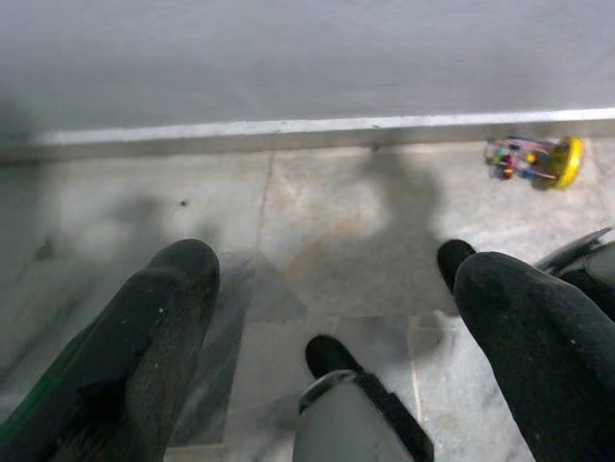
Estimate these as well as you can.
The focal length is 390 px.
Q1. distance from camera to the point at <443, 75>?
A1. 19.8 inches.

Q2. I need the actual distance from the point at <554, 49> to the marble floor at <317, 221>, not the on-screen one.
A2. 16.1 inches.

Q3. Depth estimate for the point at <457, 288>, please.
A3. 4.1 inches.

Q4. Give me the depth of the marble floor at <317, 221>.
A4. 27.1 inches.

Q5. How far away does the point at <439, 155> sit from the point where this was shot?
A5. 27.4 inches.

